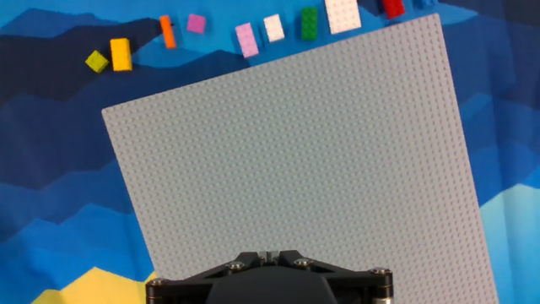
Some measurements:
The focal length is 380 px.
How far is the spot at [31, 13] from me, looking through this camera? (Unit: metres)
~0.409m.
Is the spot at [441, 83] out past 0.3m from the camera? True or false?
True.
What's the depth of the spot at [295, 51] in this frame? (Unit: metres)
~0.418m.
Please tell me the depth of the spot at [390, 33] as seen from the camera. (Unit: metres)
~0.414m.
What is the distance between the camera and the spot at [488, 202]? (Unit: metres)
~0.438m.
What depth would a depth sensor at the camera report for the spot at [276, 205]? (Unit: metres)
~0.432m.
